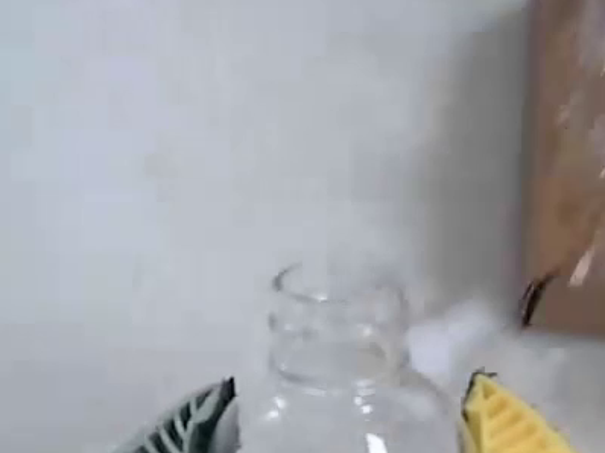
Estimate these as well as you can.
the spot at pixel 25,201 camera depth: 29 cm.
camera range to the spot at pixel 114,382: 25 cm.
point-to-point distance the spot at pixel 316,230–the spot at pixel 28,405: 13 cm.
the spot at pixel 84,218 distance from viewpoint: 28 cm.
